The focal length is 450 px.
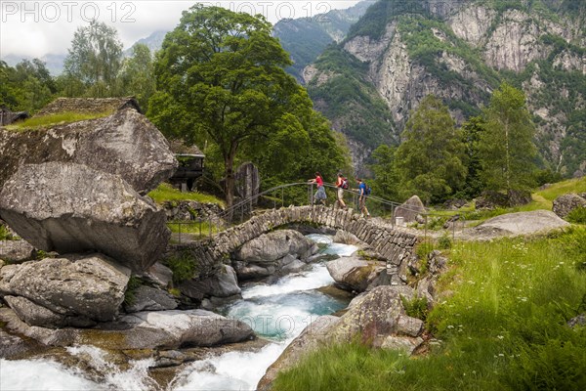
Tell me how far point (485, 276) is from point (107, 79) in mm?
50569

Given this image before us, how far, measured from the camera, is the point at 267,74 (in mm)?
29578

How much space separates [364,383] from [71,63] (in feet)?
208

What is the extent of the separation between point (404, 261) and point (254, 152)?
58.9 ft

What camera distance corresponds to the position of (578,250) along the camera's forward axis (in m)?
11.8

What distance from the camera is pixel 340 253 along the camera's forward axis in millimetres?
34625

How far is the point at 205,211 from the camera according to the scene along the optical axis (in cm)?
2825

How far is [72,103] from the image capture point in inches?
794

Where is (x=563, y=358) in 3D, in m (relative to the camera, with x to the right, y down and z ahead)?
(3.46, 2.08, 5.77)

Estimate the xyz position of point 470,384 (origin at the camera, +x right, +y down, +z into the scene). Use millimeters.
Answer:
(2664, 2840, 6762)

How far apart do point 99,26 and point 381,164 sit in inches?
1498

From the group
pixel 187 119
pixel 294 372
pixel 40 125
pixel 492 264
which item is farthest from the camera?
pixel 187 119

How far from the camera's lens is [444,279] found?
41.2 ft

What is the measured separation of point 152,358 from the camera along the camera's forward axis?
12609 mm

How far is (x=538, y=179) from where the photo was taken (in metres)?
74.9

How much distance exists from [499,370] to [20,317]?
43.5 feet

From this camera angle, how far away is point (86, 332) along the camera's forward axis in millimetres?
13320

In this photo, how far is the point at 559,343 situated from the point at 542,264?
5.82 metres

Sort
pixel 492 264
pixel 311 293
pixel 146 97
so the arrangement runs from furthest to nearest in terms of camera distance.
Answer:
pixel 146 97, pixel 311 293, pixel 492 264

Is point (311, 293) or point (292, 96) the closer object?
point (311, 293)

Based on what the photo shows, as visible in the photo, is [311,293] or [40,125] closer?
[40,125]

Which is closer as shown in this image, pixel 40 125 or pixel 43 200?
pixel 43 200

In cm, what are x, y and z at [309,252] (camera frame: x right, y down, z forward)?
(115, 409, 3219)
